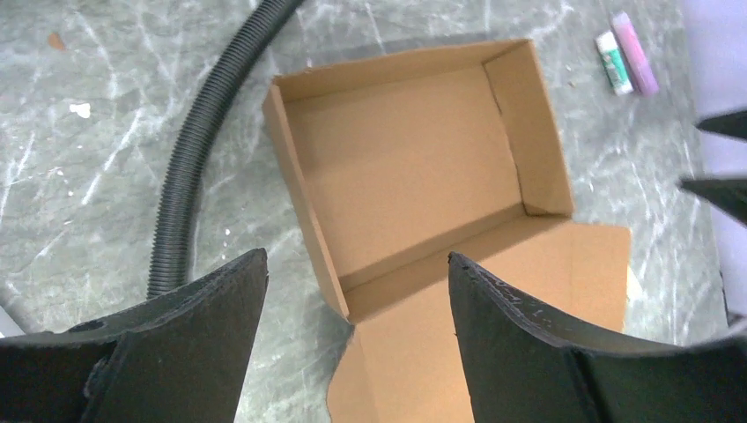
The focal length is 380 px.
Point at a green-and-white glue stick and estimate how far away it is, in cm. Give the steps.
Pixel: (608, 48)
Edge pixels: (603, 33), (624, 94)
Size in pixels = √((624 − 603)² + (94 − 33)²) = 65 px
Actual size ≈ 8.4 cm
Distance from the camera = focal length × actual size ÷ size in pixels = 380 × 8.4 ÷ 65 = 49.1 cm
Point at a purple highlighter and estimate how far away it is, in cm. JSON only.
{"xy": [641, 72], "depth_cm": 51.1}
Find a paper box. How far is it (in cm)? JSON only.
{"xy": [413, 132], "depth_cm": 38.1}
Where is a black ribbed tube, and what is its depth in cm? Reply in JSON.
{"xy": [169, 257], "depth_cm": 28.0}
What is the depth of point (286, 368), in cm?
33.1
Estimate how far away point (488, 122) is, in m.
0.419
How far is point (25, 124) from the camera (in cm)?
26.4
